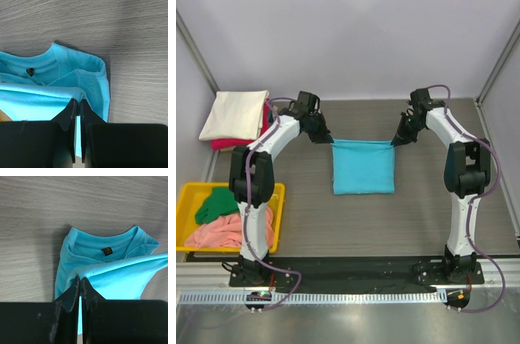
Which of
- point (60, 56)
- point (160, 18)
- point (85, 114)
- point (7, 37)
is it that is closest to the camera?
point (85, 114)

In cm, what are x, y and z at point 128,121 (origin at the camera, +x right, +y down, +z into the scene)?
(7.1, 5.9, 22.1)

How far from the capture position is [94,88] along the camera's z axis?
193 mm

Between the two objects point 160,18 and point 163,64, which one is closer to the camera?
point 160,18

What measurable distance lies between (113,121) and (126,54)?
4.88 inches

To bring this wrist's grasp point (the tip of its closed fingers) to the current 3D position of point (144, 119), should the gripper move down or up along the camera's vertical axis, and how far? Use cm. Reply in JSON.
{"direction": "down", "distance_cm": 3.6}

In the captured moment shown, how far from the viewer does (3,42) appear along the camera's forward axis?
0.253 meters

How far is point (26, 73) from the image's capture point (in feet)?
0.840

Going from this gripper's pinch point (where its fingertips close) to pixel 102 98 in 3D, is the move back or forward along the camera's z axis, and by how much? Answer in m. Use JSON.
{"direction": "forward", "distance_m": 0.051}

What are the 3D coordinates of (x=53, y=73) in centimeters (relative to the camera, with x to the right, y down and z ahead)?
(-5.2, -1.7, 22.9)

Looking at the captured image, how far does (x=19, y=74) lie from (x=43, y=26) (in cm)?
11.9

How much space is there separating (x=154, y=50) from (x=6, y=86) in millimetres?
209

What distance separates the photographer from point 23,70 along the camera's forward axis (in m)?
0.256

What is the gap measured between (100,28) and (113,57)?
3.8cm

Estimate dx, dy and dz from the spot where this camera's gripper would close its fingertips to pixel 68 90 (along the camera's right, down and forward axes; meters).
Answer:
(-0.012, -0.011, 0.005)

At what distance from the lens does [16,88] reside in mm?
197

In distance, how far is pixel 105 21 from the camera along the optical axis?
0.155 meters

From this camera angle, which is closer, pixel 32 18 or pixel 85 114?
pixel 85 114

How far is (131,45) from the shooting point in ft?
0.515

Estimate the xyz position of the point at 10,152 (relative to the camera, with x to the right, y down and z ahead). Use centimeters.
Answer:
(-1.6, 1.5, 3.0)

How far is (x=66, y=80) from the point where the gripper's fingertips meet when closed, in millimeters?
67

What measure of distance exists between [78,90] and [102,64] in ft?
0.165

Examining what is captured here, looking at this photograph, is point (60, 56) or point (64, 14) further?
point (60, 56)

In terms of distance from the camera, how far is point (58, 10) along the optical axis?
0.171 metres

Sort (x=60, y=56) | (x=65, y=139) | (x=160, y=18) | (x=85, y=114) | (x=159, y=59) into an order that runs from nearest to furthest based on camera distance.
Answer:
1. (x=65, y=139)
2. (x=85, y=114)
3. (x=160, y=18)
4. (x=159, y=59)
5. (x=60, y=56)

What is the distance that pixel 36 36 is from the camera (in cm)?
21.0

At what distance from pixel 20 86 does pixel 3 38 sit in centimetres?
11.6
